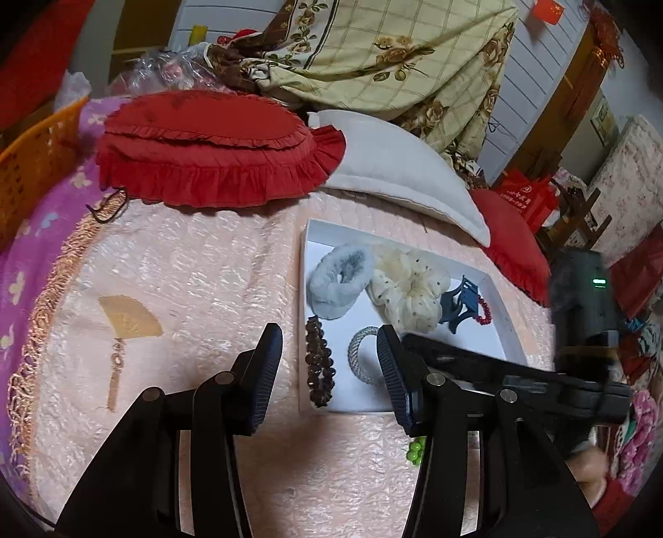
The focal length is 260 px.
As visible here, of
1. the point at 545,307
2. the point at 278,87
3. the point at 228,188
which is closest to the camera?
the point at 228,188

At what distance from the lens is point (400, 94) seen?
0.67 meters

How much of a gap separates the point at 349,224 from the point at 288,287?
6.35 inches

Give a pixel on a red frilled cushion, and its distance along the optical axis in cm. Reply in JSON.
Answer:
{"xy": [216, 149], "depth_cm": 24.7}

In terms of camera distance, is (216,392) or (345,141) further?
(345,141)

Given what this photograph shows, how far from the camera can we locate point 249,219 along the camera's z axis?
0.29 metres

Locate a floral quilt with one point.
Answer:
(394, 54)

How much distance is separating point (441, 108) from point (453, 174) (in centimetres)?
52.5

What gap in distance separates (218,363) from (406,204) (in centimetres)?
38.4

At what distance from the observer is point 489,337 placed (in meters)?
0.33

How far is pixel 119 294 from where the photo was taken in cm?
17.3

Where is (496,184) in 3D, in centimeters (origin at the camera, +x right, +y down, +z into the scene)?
(96.4, -49.5, 117.2)

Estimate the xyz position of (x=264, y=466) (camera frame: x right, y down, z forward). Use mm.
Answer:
(-46, 140, 140)

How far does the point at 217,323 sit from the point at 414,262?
9.23 inches

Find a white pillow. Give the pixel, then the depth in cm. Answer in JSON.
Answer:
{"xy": [398, 170], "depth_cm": 39.8}

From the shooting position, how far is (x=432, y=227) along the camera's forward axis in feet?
1.58

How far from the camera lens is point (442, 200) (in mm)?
424

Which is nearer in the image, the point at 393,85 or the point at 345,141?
the point at 345,141

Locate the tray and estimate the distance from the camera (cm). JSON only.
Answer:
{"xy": [358, 399], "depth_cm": 20.2}

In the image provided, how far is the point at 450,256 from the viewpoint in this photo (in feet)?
1.42

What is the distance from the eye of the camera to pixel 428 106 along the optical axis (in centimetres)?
75.6
